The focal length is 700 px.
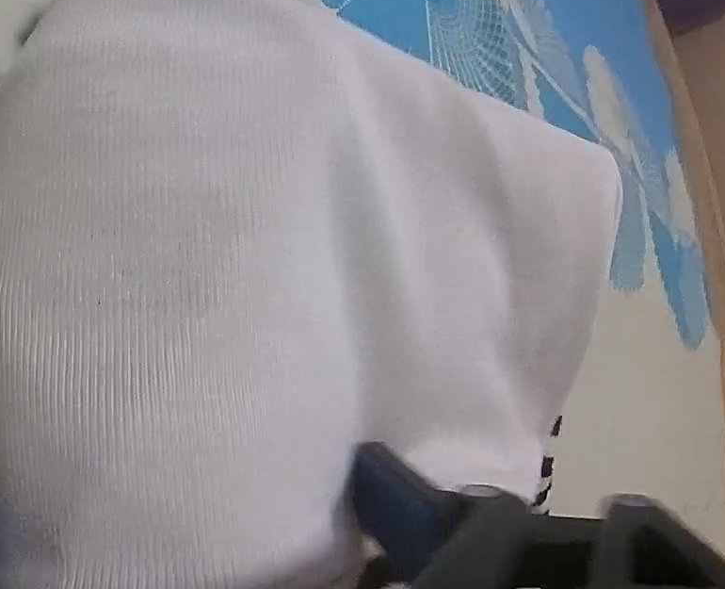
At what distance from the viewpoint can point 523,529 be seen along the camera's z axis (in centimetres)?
9.3

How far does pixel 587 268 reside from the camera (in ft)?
0.647

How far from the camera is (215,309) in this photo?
0.394ft

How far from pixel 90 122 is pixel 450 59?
0.310 metres

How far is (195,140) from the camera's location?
12.4 cm

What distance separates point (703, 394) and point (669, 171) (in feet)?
0.990

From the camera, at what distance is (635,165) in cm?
74.6

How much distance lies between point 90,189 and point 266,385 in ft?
0.154

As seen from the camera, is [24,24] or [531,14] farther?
[531,14]

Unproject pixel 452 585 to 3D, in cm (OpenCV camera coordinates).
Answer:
(1.2, 3.4, 7.7)

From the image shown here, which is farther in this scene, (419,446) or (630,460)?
(630,460)

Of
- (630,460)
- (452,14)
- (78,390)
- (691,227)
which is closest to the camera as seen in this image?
(78,390)

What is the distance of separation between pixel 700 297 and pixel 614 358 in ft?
1.604

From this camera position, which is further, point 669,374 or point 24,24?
point 669,374

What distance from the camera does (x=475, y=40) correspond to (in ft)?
1.412

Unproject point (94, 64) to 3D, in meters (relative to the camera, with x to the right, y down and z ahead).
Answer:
(-0.048, -0.043, 0.118)

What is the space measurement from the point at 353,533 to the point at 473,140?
101 millimetres

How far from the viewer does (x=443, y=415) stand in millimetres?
162

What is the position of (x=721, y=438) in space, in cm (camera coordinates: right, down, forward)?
(52.6, 20.0, 89.4)

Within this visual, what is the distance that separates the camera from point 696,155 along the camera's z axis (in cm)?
104.5

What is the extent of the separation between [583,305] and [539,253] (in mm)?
23

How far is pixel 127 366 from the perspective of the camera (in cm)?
11.2

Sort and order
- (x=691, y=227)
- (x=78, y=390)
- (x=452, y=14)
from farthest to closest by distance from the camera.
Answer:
(x=691, y=227) → (x=452, y=14) → (x=78, y=390)
